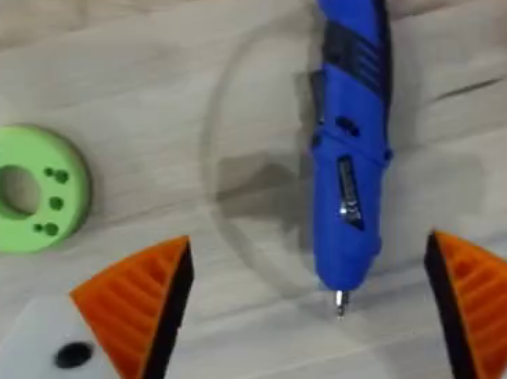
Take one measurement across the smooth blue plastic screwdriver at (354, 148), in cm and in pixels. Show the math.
True size ≈ 5.3 cm
Endpoints: (310, 148), (389, 148)
Size in the image = 389 - 310 = 79 px
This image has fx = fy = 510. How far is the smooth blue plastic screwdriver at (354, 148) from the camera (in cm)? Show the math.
Depth = focal length × true size / size in the image = 510 × 5.3 / 79 = 34.2 cm
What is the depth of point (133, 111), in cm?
36.1
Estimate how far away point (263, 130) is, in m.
0.37
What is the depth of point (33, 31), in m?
0.35
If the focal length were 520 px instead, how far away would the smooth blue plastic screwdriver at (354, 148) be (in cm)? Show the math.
Depth = focal length × true size / size in the image = 520 × 5.3 / 79 = 34.9 cm
